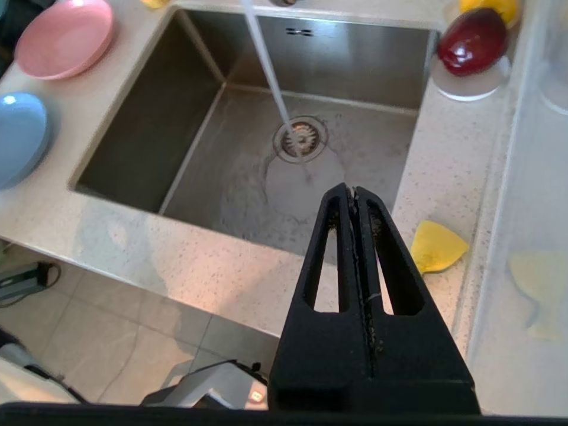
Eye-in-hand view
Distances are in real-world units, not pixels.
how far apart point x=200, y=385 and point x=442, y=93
99.2 centimetres

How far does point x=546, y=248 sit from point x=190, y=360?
128.8 centimetres

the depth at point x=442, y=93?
50.6 centimetres

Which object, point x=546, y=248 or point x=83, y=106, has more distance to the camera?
point x=83, y=106

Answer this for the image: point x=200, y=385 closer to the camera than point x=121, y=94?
no

